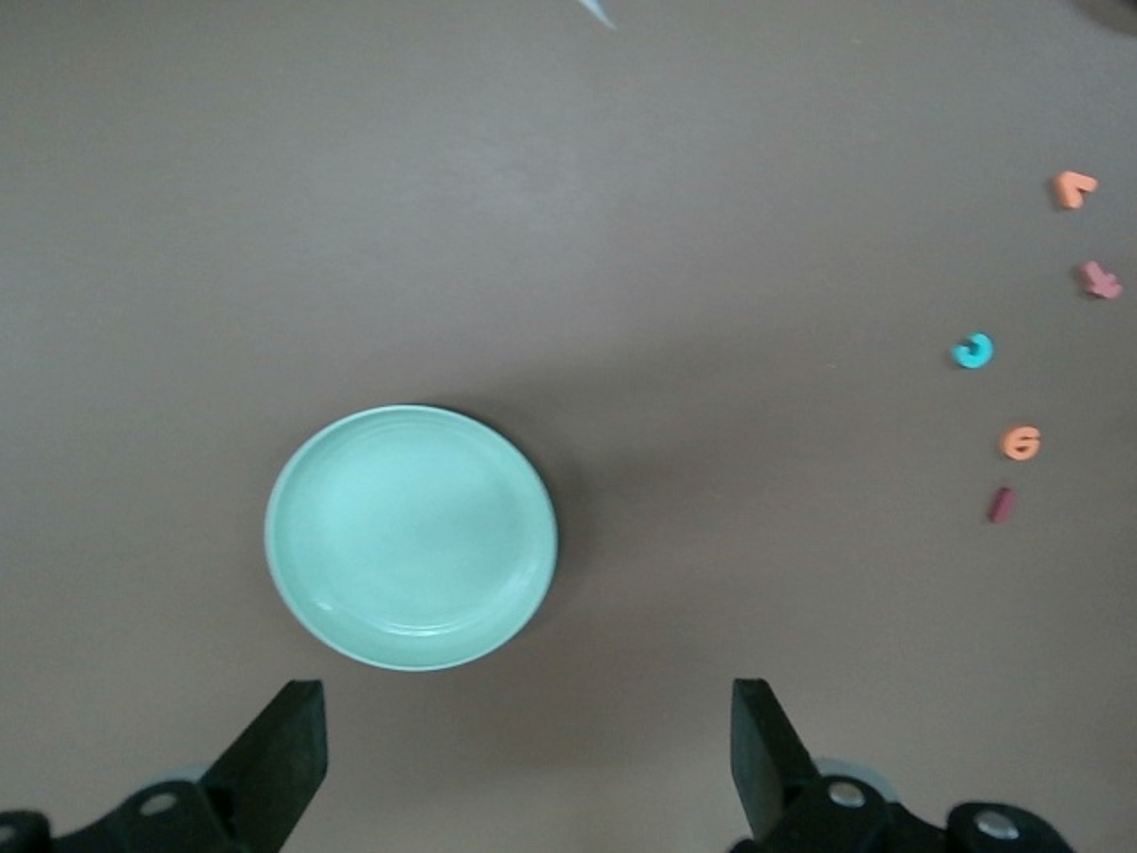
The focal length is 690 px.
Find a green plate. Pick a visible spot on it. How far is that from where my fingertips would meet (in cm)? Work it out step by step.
Where the fingertips would meet: pixel (530, 694), depth ~ 16.4 cm
Green plate: pixel (413, 523), depth ~ 49.4 cm
Forward = object depth - fingertip depth = 49.4 - 16.4 = 33.0 cm
Right of the fingertips ~ -10.5 cm
Down from the fingertips ~ 0.2 cm
Straight-line distance = sqrt(forward**2 + right**2 + down**2) = sqrt(33.0**2 + (-10.5)**2 + 0.2**2) = 34.6 cm
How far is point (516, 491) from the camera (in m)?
0.488
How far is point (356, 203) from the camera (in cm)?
44.6
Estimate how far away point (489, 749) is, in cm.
54.6
